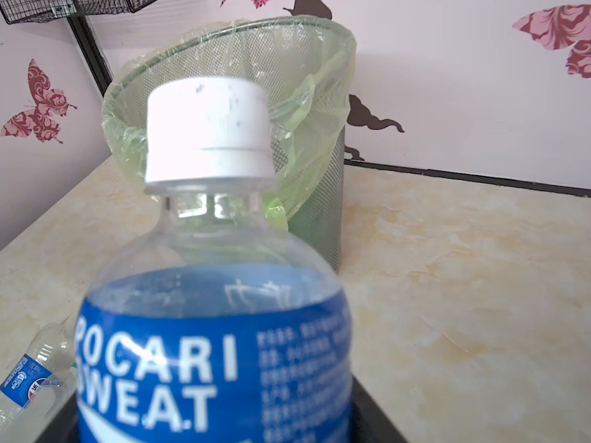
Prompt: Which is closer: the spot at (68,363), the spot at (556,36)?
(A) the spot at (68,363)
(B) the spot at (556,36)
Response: A

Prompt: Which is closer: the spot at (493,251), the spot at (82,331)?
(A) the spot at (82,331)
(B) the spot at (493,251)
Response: A

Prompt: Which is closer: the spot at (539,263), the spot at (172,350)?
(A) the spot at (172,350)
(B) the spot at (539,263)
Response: A

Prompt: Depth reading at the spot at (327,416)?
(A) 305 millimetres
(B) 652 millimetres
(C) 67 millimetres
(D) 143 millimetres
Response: C

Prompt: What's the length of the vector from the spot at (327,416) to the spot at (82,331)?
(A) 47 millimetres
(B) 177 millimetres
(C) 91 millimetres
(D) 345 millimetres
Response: A

